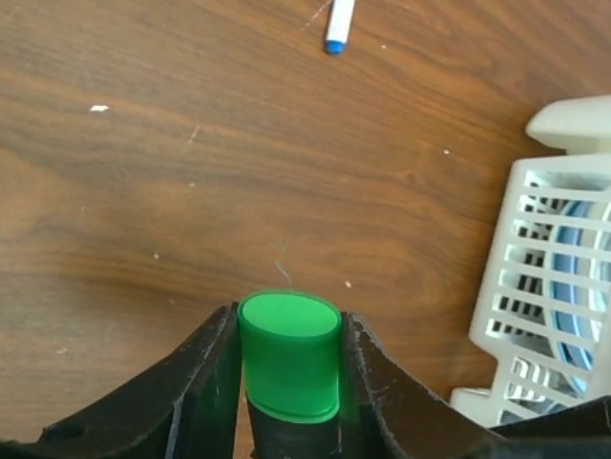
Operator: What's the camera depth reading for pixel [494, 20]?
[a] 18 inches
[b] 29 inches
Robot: [a] 18 inches
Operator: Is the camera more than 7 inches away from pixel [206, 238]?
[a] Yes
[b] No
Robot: [a] Yes
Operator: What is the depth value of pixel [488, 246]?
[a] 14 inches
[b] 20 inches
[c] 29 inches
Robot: [b] 20 inches
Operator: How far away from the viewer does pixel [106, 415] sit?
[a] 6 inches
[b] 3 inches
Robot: [b] 3 inches
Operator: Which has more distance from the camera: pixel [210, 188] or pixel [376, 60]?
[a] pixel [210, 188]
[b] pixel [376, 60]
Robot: [b] pixel [376, 60]
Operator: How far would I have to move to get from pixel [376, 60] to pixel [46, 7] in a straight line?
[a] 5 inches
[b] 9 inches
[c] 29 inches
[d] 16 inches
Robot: [b] 9 inches
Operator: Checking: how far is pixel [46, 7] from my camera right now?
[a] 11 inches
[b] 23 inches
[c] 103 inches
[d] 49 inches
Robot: [a] 11 inches
